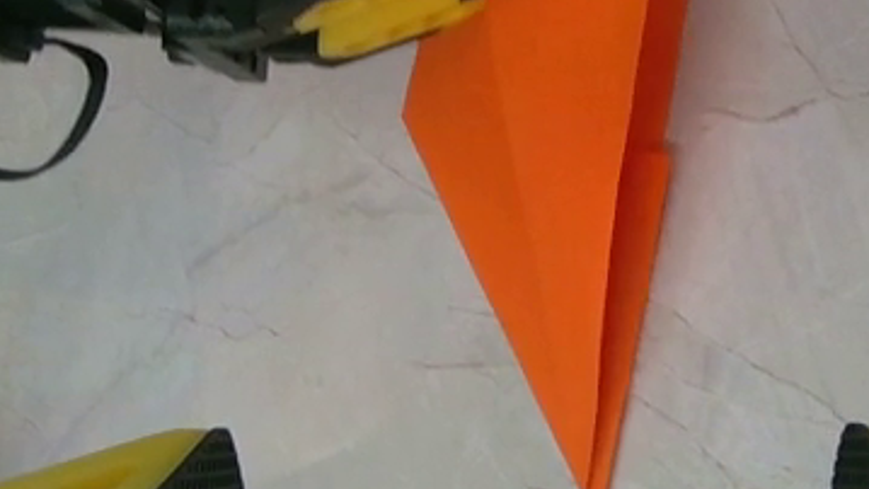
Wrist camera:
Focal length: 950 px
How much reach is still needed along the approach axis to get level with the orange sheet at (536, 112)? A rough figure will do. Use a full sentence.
To be level with the orange sheet, the gripper must still advance 0.15 m.
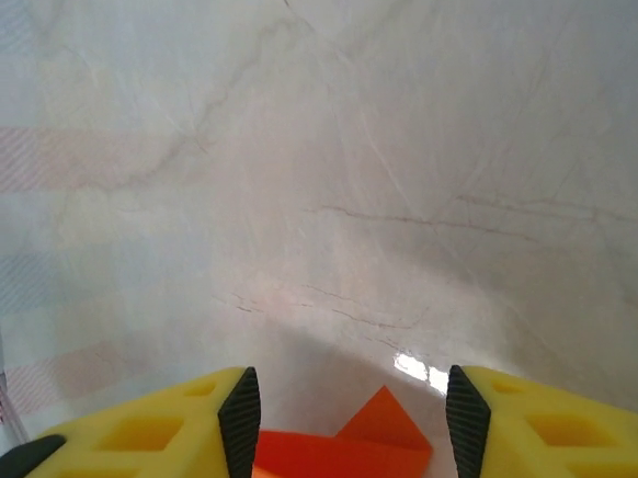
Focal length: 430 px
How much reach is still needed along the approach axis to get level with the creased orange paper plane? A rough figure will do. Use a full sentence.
To be level with the creased orange paper plane, the gripper must still advance 0.01 m.
